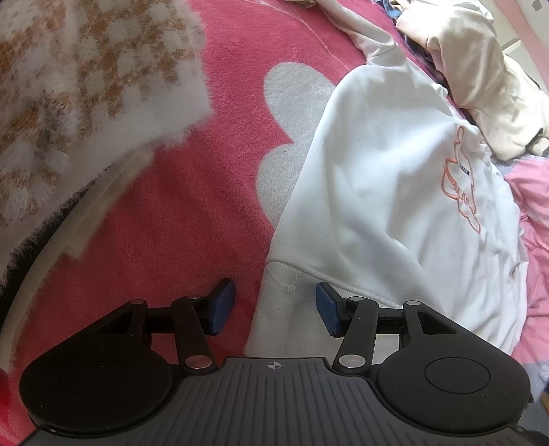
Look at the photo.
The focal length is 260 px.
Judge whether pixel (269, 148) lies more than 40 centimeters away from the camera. No.
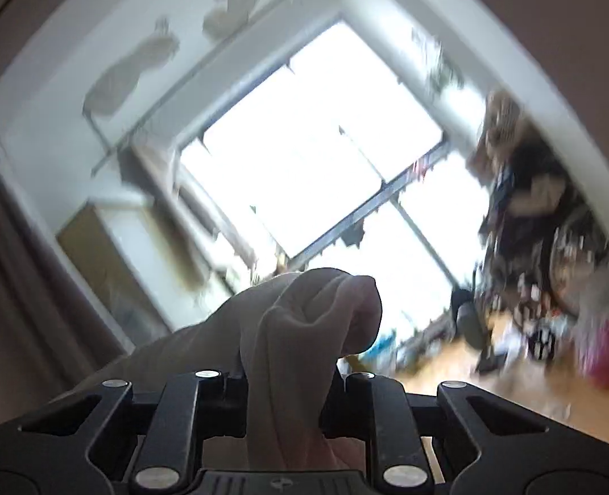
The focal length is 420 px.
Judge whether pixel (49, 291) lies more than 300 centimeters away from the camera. No.
